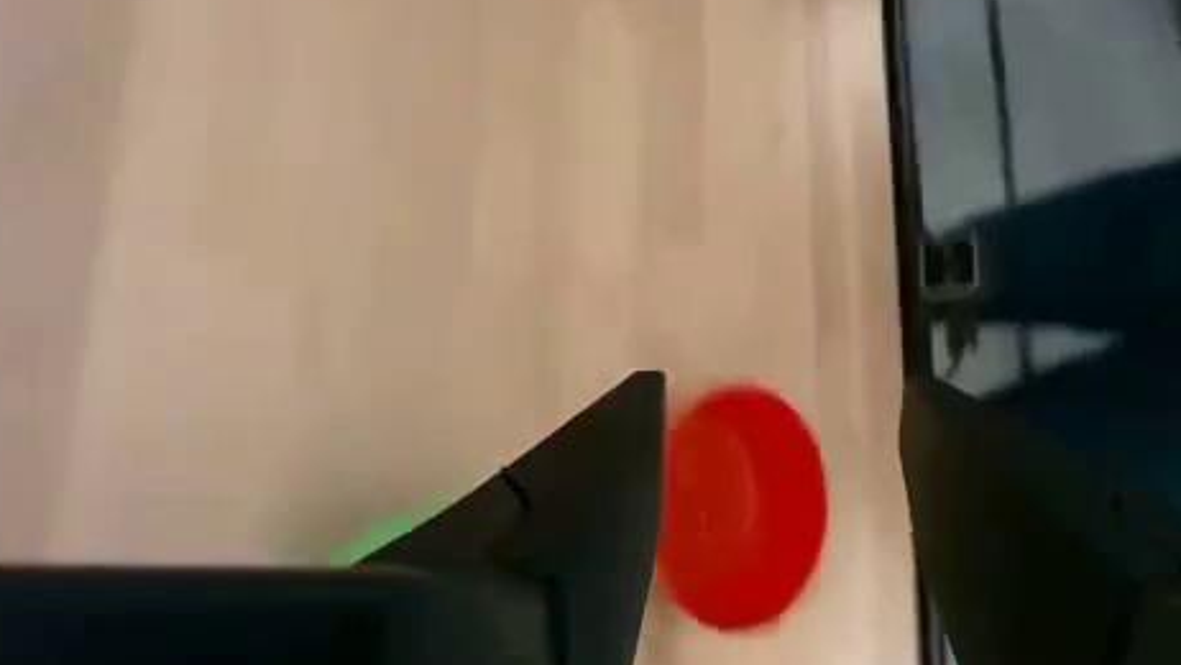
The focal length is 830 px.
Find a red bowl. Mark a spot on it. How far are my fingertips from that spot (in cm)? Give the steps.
Where the fingertips would meet: pixel (782, 409), depth ~ 11.0 cm
Red bowl: pixel (745, 494), depth ~ 46.4 cm
Ahead = object depth - fingertip depth = 46.4 - 11.0 = 35.4 cm
Right of the fingertips ~ 1.2 cm
Down from the fingertips ~ 11.0 cm
Distance = sqrt(ahead**2 + right**2 + down**2) = sqrt(35.4**2 + 1.2**2 + 11.0**2) = 37.1 cm
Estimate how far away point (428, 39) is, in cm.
39.1
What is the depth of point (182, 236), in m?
0.308
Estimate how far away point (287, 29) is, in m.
0.348
